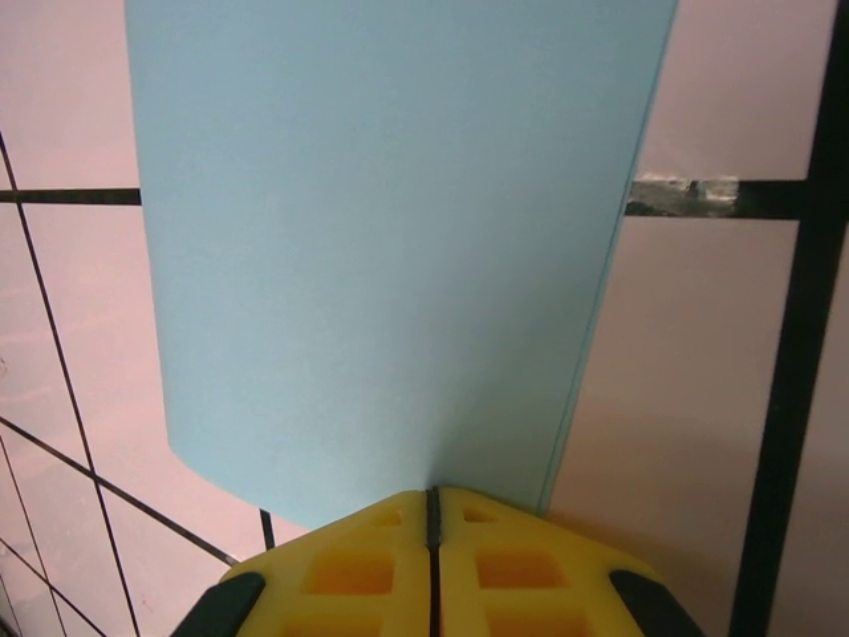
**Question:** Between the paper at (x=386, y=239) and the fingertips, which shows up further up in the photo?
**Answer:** The paper at (x=386, y=239).

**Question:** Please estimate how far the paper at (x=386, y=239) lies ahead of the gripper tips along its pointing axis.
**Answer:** About 0.5 inches.

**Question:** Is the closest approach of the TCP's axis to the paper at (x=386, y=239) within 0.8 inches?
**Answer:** No.

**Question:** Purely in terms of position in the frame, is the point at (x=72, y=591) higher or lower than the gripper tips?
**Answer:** Lower.

